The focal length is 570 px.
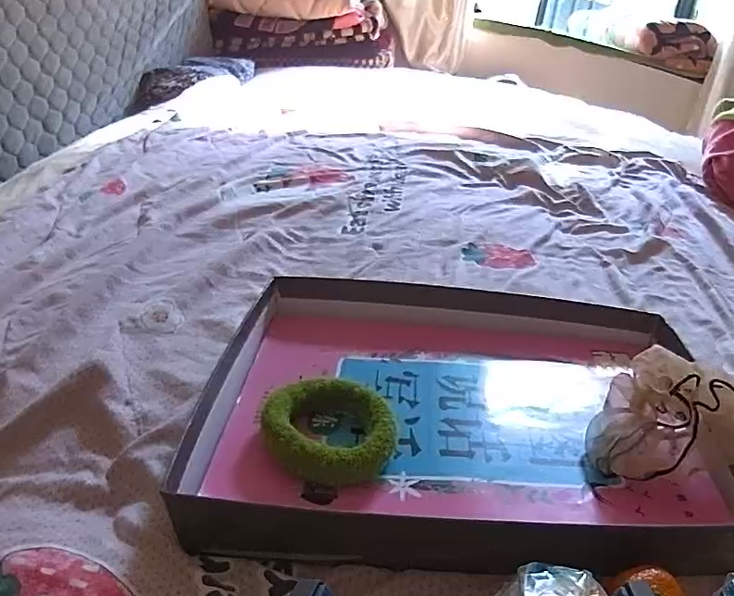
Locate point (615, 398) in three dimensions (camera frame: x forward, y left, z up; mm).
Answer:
(305, -144, -55)

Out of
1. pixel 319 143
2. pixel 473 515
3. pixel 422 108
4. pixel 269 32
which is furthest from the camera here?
pixel 269 32

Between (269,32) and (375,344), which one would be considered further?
(269,32)

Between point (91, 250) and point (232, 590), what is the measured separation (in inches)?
15.67

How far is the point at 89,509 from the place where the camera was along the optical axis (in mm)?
268

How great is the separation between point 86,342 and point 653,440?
0.37 m

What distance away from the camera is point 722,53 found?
239.5 cm

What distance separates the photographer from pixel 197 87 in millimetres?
1005

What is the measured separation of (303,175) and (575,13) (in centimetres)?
322.6

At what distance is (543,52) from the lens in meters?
2.64

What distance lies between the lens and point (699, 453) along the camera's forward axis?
25.2cm

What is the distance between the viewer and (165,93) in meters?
1.23

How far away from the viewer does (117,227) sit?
1.812ft

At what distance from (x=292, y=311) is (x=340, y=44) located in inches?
65.45

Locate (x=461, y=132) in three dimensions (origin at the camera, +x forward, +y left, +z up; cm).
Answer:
(92.9, -14.5, 28.2)

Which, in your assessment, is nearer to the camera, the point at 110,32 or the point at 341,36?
the point at 110,32

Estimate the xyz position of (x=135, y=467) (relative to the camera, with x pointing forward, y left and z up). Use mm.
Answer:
(288, 130, -85)

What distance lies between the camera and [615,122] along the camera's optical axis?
135.8cm

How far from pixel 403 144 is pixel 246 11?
4.183 feet

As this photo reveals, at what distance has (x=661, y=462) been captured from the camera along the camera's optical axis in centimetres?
25.8

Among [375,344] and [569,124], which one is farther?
[569,124]

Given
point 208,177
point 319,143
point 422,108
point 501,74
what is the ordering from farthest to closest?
1. point 501,74
2. point 422,108
3. point 319,143
4. point 208,177

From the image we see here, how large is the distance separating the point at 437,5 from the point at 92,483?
8.601ft
